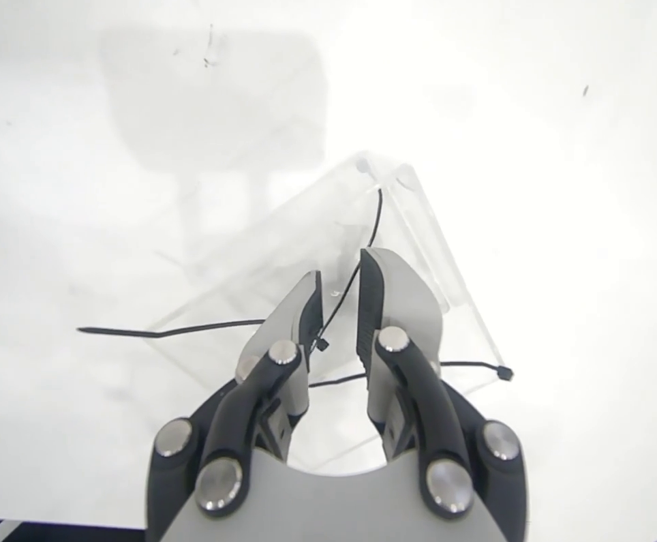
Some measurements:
<question>What's the camera's distance to the point at (645, 168)?</question>
<answer>12.6 centimeters</answer>
<question>How far does the point at (561, 414) lie from the point of view of this shot?</question>
<answer>19.9 centimeters</answer>
<question>Check: the point at (558, 450) nearer than 52 centimeters to camera?</question>
<answer>Yes</answer>
<question>How far off is the point at (272, 414) from whoever took this picture?</question>
<answer>7.4 centimeters</answer>
<question>Pick the nearer of the point at (39, 335) and the point at (624, 331).</question>
<answer>The point at (39, 335)</answer>
<question>What distance separates the point at (544, 341) from the camera?</question>
<answer>16.8 centimeters</answer>
<question>Give an estimate of the distance between the point at (645, 168) and the point at (558, 450).</question>
<answer>20.2 centimeters</answer>
